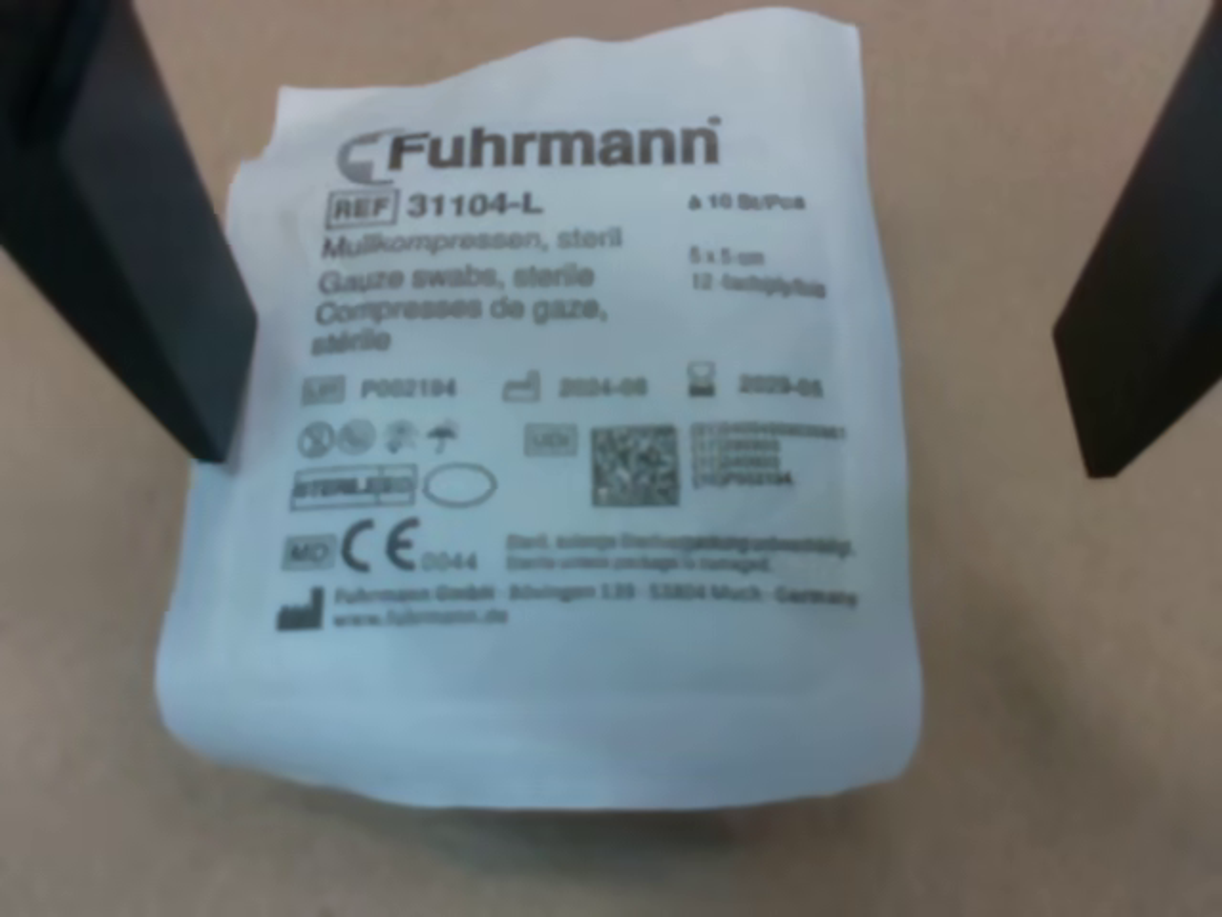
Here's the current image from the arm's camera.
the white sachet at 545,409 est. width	6.8 centimetres
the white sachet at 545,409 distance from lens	11.7 centimetres
